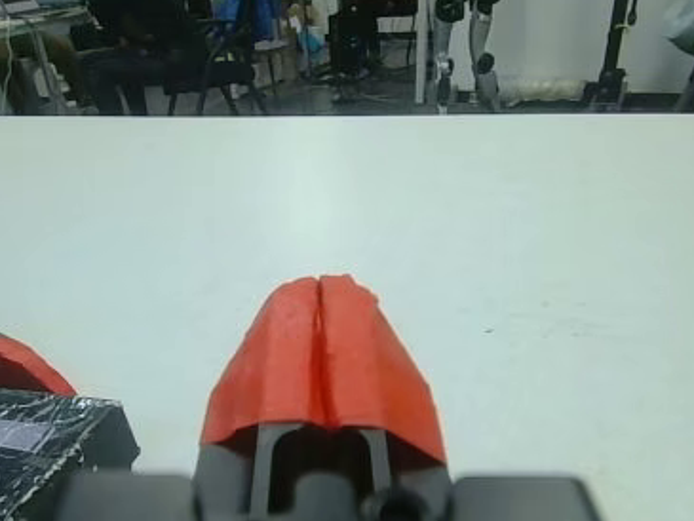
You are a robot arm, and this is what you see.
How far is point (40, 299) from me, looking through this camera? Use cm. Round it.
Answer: 32
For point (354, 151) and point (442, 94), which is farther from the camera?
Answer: point (442, 94)
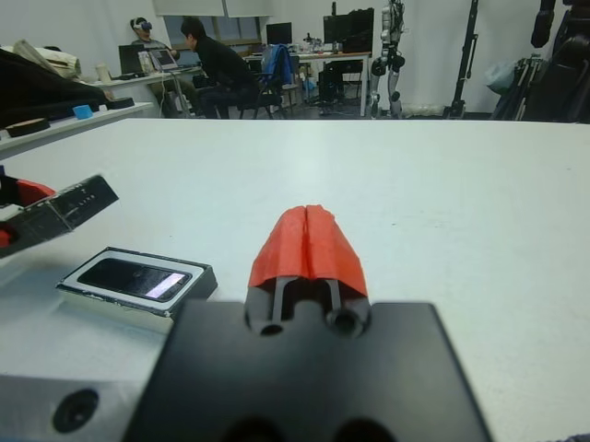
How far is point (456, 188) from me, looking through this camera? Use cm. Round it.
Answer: 31
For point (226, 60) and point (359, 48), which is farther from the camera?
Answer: point (359, 48)
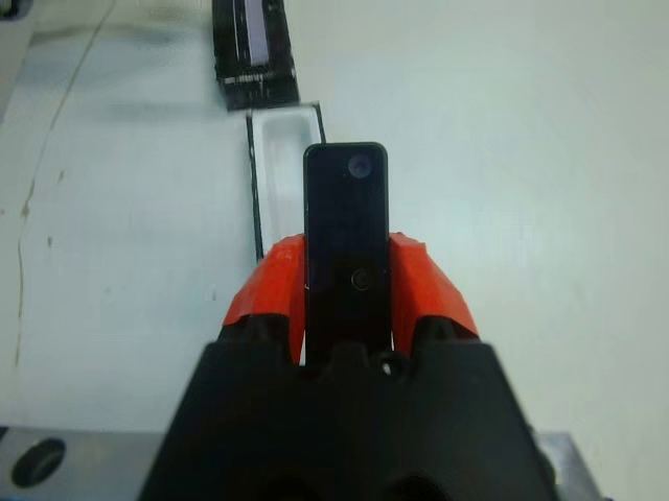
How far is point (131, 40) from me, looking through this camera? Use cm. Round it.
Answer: 24
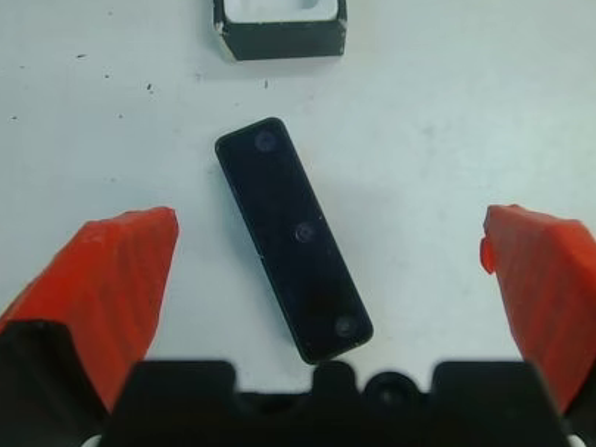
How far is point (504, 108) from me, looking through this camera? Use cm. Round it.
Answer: 18
